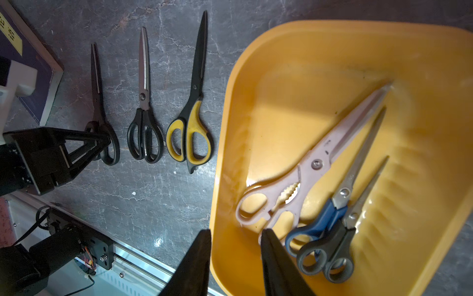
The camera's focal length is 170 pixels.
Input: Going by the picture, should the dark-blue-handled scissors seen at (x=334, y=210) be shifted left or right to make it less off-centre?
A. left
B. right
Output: A
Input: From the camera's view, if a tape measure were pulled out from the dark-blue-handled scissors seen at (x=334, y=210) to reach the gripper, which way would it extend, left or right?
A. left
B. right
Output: A
